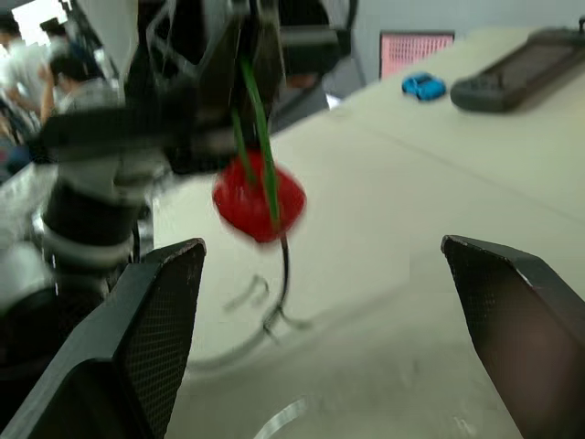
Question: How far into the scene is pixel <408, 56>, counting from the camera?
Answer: 0.965 m.

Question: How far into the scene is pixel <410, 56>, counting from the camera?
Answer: 0.959 m.

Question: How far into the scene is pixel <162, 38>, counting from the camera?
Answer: 0.104 m.

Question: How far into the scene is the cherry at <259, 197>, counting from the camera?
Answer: 0.109 m.

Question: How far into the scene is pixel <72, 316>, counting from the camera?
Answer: 0.265 m.

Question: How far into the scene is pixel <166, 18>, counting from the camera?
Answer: 0.100 m.

